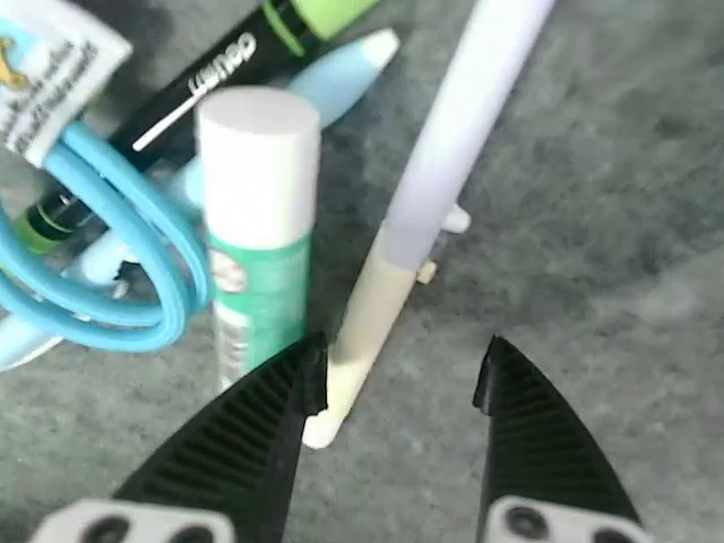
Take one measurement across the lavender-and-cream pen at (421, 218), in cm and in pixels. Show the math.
Actual size: about 1.5 cm
Endpoints: (389, 205), (453, 232)
Size in pixels = sqrt((453 - 389)^2 + (232 - 205)^2) = 69 px
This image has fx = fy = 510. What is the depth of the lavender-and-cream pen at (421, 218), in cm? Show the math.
Depth = focal length * actual size / size in pixels = 510 * 1.5 / 69 = 11.1 cm
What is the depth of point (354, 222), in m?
0.117
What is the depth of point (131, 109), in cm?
10.9
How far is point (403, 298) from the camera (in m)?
0.120
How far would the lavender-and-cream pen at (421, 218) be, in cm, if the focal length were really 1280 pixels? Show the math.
Depth = focal length * actual size / size in pixels = 1280 * 1.5 / 69 = 27.8 cm
